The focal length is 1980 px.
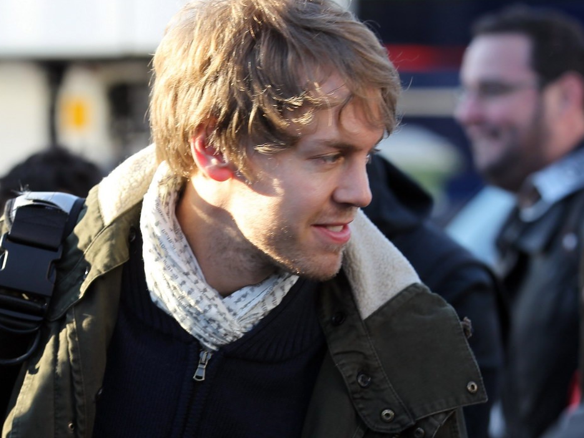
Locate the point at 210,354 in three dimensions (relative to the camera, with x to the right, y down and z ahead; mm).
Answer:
(-166, 276, 4017)

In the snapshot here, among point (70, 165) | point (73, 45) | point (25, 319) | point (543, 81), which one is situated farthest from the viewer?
point (73, 45)

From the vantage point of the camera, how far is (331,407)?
3.95m

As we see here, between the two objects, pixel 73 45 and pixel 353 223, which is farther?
pixel 73 45

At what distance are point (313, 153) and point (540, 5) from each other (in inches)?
354

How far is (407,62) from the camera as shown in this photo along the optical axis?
40.8ft

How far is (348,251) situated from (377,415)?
0.45 meters

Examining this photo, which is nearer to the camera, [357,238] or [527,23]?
[357,238]

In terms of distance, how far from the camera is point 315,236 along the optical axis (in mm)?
4012

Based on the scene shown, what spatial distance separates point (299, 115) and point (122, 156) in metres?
8.48

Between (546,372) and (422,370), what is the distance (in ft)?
8.91

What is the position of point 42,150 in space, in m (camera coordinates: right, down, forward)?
(-0.76, -0.21, 5.99)

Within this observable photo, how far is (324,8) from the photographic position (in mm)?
4018

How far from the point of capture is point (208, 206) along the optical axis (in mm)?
4206

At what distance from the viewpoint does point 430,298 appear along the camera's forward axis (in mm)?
4166

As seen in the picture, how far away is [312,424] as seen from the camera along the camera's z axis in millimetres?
3997

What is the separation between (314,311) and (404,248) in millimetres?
881

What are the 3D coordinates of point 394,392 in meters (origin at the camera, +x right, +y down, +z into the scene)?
(0.20, 0.35, 3.96)

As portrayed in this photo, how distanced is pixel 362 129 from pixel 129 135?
341 inches

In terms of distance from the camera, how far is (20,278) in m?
3.80

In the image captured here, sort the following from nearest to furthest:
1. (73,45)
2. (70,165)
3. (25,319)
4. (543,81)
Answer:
(25,319)
(70,165)
(543,81)
(73,45)

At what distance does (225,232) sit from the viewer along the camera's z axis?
13.6ft

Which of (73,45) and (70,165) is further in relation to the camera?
(73,45)
